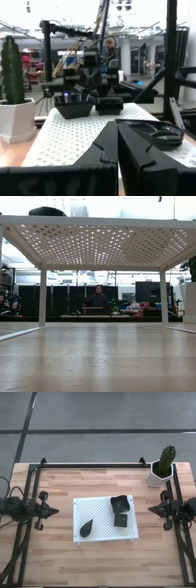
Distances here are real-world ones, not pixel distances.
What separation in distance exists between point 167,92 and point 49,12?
3876mm

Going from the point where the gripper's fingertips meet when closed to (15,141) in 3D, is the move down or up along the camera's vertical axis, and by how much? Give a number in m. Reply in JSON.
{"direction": "down", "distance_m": 0.132}

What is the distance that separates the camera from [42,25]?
100.7 centimetres

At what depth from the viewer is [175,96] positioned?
0.778 m

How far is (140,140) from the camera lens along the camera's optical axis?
0.079 meters

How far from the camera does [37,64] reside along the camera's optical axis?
408.5 cm

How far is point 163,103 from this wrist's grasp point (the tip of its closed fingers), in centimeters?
72.9

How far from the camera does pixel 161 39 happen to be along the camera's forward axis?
372.2 cm

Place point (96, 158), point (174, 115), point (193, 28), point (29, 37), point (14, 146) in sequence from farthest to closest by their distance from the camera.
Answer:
point (29, 37)
point (193, 28)
point (174, 115)
point (14, 146)
point (96, 158)

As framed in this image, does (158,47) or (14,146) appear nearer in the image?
(14,146)

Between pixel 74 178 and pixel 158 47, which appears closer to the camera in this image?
pixel 74 178

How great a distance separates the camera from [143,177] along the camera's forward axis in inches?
2.32

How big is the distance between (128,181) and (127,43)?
3987mm

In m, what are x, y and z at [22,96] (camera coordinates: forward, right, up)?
(0.627, -0.267, 0.005)

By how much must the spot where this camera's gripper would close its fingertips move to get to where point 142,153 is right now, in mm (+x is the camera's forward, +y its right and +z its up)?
(-42, 4, -1)

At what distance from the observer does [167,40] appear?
0.719 m

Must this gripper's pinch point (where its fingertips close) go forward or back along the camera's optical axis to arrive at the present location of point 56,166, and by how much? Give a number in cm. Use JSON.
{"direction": "back", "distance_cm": 7.2}

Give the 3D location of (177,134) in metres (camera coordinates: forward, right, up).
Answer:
(0.230, 0.106, -0.049)

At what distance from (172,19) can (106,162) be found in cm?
77.1

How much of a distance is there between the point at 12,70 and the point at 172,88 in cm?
62.9

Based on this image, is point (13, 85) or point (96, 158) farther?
point (13, 85)

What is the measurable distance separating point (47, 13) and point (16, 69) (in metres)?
3.817

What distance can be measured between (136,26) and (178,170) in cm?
430.5

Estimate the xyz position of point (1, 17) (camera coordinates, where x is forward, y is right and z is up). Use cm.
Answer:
(389.4, -211.0, 176.7)

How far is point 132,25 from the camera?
393.0 centimetres

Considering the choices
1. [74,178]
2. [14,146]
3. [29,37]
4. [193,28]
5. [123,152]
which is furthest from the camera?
[29,37]

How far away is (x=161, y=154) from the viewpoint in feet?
0.218
